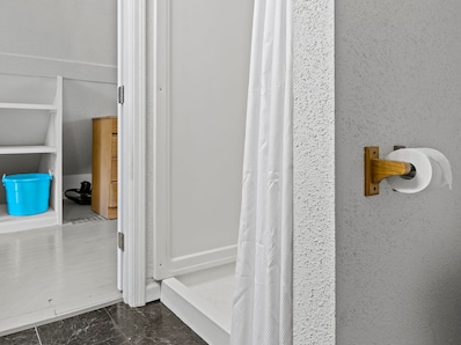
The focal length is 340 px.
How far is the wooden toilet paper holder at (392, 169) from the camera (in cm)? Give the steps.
Opposite edges: (363, 171), (415, 171)
Real size ≈ 11.7 cm
Size in pixels = 415 - 363 = 52 px
Distance from the camera = focal length · real size / size in pixels = 340 · 11.7 / 52 = 76.5 cm
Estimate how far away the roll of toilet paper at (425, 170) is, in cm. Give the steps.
Opposite edges: (386, 180), (452, 179)
Real size ≈ 14.8 cm
Size in pixels = √((452 - 386)² + (180 - 179)²) = 66 px
Distance from the camera = focal length · real size / size in pixels = 340 · 14.8 / 66 = 76.2 cm
